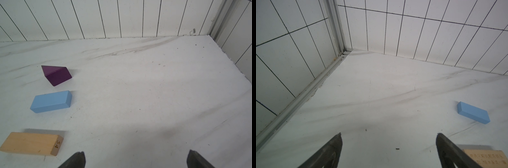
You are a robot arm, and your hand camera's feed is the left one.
pointing at the purple wedge @ (56, 75): required horizontal and vertical move
Answer in inches. Just the number. Use signs: + is right and up. Answer: (-6.7, 0.9)
Where's the light blue brick @ (51, 101) relative to the claw, left or right? Answer: left
Left or right: where is the tan brick @ (31, 143) relative to the jaws? Answer: left
camera to the tan brick @ (31, 143) distance pls
Answer in inches. Just the number. Answer: 6.1
How far is the light blue brick @ (51, 101) beyond where the jaws currently end, along the gripper axis, in inches? Just the number. Answer: 4.2
